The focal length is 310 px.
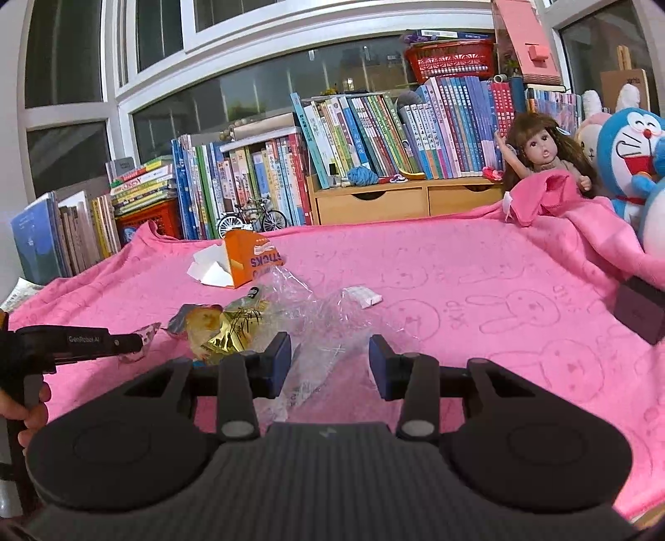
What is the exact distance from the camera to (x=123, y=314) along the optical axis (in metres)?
0.418

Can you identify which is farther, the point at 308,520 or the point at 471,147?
the point at 471,147

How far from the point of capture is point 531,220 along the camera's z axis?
0.437m

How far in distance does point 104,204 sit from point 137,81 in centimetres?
50.8

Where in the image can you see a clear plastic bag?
(324, 316)

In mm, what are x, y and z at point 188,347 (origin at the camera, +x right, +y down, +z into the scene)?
(-158, 92, 315)

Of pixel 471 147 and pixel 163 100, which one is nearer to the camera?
pixel 471 147

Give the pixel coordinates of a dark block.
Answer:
[640,308]

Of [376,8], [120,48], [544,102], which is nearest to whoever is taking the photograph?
[544,102]

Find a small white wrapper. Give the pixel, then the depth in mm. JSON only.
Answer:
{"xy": [366, 296], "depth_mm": 346}

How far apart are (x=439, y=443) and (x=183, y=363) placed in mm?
73

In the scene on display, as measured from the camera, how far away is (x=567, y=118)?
0.451 meters

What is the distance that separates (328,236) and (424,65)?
0.461 m

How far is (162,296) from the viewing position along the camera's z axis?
1.512ft

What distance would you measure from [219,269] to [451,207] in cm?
48.6

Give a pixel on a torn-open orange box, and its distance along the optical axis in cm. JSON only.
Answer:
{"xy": [245, 262], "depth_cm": 45.7}

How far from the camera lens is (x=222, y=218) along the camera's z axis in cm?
74.5

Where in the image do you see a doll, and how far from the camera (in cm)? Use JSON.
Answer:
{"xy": [540, 154], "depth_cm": 44.1}

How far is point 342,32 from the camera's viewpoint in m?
0.679

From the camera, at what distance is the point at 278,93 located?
0.878 m

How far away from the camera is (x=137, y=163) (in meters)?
0.956

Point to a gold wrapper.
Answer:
[233, 337]

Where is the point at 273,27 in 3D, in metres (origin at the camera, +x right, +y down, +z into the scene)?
(-0.155, -0.671, 0.676)
